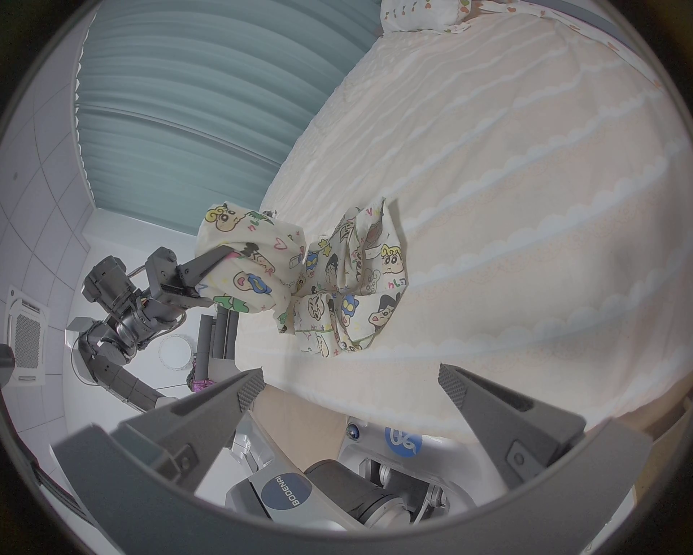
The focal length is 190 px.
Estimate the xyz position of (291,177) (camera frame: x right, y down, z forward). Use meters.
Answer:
(-0.284, -0.521, 0.876)

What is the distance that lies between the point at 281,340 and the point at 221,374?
2.489m

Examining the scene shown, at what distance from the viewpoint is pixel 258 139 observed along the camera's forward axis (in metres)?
1.267

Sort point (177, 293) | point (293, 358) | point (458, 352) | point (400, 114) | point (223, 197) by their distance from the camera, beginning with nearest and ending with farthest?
point (458, 352), point (177, 293), point (400, 114), point (293, 358), point (223, 197)

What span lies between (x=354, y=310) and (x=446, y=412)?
0.160m

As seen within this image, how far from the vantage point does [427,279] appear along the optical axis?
191 millimetres

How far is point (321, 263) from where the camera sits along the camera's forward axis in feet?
1.086

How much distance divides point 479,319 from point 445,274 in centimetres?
5.7

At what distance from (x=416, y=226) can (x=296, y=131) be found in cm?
161.6

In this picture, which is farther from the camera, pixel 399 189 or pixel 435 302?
pixel 399 189

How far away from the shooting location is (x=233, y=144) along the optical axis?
1250 millimetres

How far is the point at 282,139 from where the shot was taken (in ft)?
4.284

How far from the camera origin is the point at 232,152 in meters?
1.304

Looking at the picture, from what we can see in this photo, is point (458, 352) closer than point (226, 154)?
Yes

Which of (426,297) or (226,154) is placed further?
(226,154)

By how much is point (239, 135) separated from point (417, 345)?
188.9cm

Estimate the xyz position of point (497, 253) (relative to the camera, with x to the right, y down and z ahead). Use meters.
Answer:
(0.136, -0.022, 0.138)

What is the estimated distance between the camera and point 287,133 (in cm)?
126.1

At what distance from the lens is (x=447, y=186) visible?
7.50 inches

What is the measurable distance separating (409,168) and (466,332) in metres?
0.231

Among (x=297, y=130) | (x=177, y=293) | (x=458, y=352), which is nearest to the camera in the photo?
(x=458, y=352)

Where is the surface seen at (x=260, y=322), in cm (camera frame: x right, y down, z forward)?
(-33.3, 17.4, 68.2)

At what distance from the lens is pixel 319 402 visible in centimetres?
30.2
